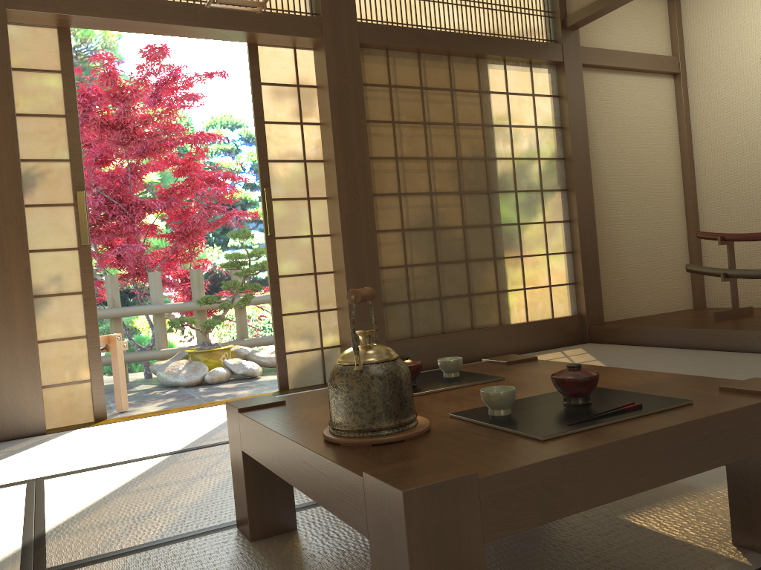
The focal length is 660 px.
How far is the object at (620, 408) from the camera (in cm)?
127.4
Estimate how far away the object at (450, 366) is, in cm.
192.9
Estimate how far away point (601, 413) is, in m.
1.283
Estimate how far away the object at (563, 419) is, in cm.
138.3
